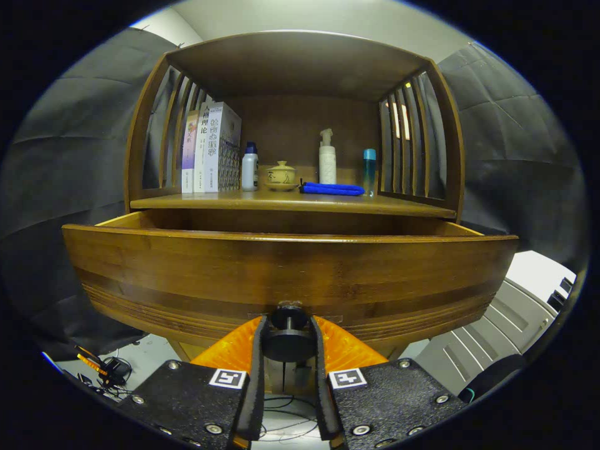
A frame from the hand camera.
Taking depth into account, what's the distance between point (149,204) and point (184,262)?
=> 20.0cm.
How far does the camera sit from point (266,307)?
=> 14.4cm.
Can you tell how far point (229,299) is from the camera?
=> 14.3cm.
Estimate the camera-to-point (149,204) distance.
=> 25.4cm.
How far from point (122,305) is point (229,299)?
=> 14.5cm.
